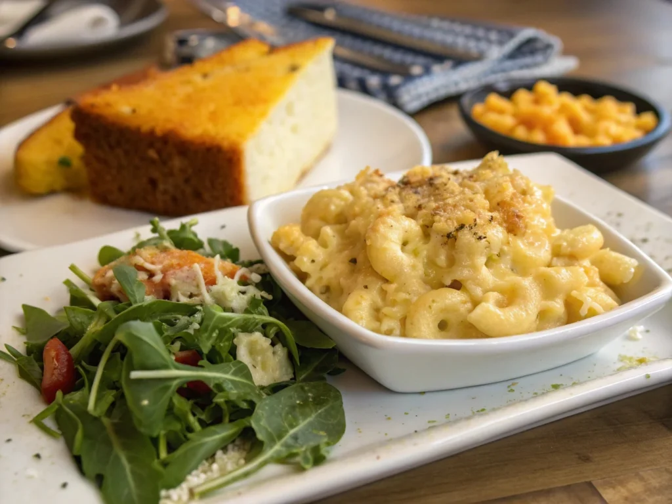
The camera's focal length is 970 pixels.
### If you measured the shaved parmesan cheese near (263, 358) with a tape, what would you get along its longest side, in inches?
0.9 inches

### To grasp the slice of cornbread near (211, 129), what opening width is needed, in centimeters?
7.2 centimeters

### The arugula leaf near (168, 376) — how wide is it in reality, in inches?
1.3 inches

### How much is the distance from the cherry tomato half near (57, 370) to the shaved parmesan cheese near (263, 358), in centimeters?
6.7 centimeters

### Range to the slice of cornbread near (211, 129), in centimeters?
46.3 centimeters

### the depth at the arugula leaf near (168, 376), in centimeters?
29.7 centimeters

